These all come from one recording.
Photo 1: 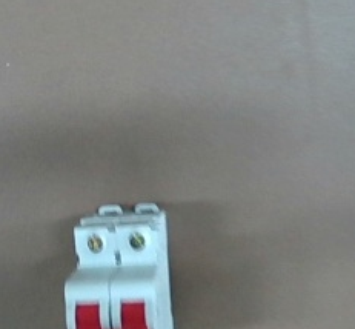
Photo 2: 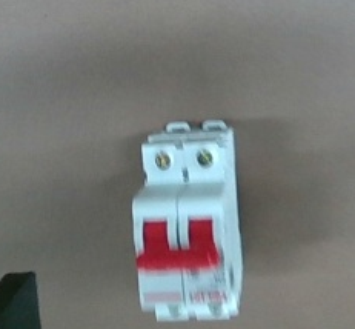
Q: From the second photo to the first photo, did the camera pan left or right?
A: right
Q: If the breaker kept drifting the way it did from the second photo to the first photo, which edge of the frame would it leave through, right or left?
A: left
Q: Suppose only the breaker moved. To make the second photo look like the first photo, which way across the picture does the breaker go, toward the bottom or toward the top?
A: toward the bottom
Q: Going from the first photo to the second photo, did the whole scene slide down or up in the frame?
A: up
